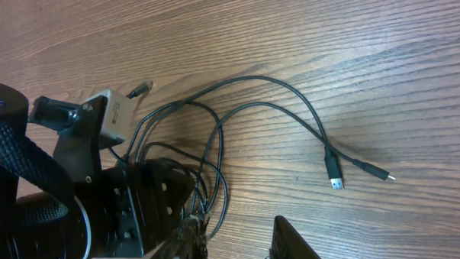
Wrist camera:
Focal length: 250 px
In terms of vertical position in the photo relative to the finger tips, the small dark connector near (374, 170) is further up.
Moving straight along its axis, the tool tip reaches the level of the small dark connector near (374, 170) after 14.6 cm.
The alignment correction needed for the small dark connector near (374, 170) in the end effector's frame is 13.6 cm right and 6.7 cm down.
